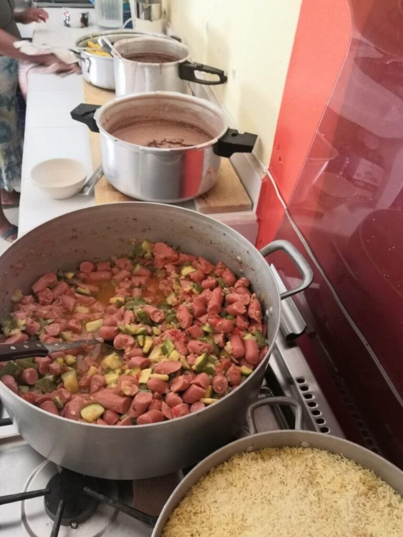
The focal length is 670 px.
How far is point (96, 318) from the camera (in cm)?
113.0
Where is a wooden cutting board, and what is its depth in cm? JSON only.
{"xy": [204, 204], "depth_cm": 133.8}
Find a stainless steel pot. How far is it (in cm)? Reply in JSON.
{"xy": [158, 161], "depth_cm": 123.3}
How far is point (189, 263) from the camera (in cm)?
121.8
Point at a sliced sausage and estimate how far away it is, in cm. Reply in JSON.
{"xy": [112, 401], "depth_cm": 96.8}
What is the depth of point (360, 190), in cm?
99.4
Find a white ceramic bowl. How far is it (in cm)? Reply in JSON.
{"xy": [60, 177], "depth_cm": 140.6}
